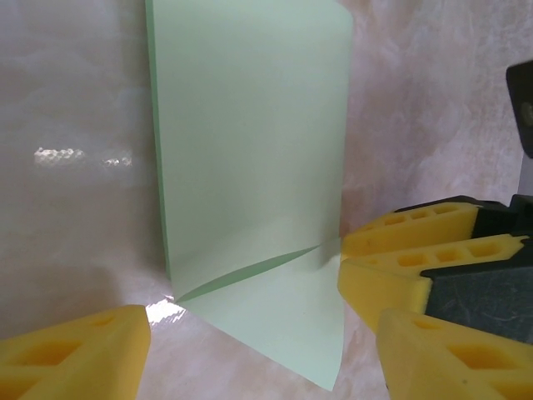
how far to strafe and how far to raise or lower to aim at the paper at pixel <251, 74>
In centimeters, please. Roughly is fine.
0 to the left / 6 up

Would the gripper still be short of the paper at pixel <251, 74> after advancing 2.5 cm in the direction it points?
yes

